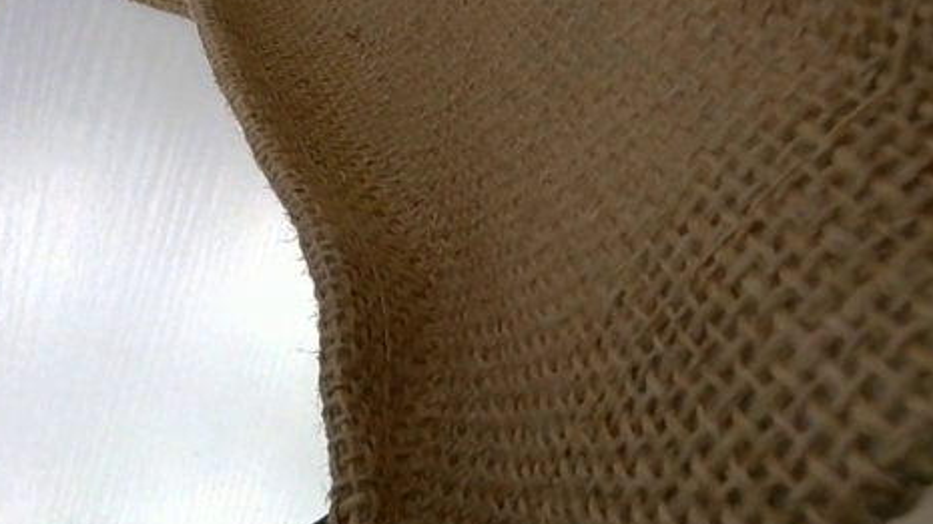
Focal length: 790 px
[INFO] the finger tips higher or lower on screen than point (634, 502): higher
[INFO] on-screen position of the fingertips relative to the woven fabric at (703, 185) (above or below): below
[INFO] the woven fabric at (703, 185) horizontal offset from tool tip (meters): right 0.019
